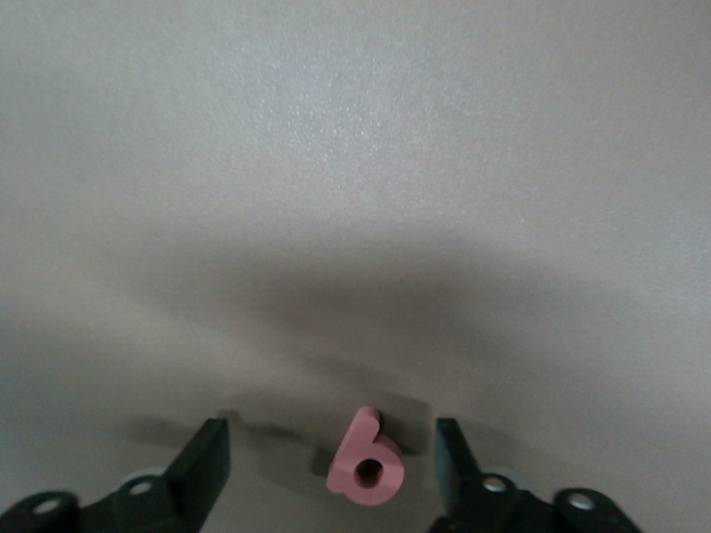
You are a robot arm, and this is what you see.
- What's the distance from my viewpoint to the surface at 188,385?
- 157 mm.
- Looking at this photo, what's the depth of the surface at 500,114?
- The depth is 139 mm.
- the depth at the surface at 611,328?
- About 149 mm.
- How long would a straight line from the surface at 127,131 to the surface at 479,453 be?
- Close to 167 mm.
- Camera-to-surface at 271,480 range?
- Its depth is about 162 mm.
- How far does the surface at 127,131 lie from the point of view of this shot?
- Maybe 143 mm.
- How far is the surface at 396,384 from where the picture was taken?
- The depth is 154 mm.
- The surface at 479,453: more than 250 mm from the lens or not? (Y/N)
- N
